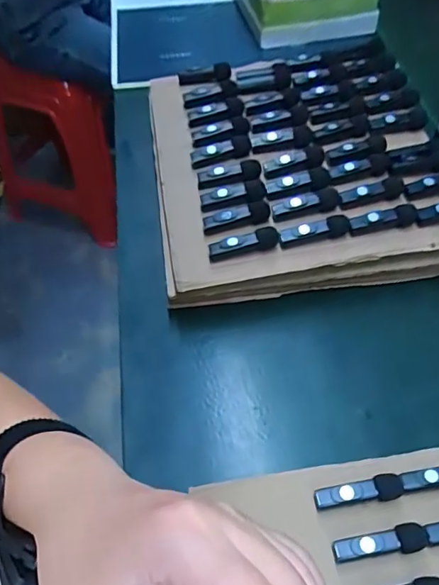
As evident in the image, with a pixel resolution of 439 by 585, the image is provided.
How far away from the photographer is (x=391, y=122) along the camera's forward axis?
0.548 m

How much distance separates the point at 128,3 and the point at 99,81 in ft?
1.319

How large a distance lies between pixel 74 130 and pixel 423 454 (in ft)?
4.083

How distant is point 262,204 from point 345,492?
275 mm

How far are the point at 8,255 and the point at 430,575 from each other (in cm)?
144.8

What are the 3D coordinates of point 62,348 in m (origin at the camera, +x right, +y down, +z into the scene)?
(-0.423, 0.160, 1.316)

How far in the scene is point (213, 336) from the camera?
0.456 m

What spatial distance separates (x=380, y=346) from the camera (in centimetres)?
43.5

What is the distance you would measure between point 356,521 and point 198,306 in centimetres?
24.6

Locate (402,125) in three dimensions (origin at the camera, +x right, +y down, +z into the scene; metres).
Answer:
(0.199, -0.175, 0.550)

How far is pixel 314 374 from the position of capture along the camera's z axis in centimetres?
42.0

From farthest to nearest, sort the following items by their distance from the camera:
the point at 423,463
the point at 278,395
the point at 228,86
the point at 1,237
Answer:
the point at 1,237 > the point at 228,86 > the point at 278,395 > the point at 423,463

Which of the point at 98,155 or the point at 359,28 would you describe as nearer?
the point at 359,28

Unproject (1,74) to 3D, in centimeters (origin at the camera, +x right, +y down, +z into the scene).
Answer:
(-52.4, -51.1, 129.6)

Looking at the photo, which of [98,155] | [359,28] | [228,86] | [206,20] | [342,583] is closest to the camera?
[342,583]

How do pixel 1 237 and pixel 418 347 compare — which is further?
pixel 1 237

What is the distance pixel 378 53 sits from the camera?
64.7cm

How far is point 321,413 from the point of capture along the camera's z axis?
395mm

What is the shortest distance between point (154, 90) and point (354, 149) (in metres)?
0.282

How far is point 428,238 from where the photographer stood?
453mm

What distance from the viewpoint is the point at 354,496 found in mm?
330

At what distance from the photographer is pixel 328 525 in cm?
33.0
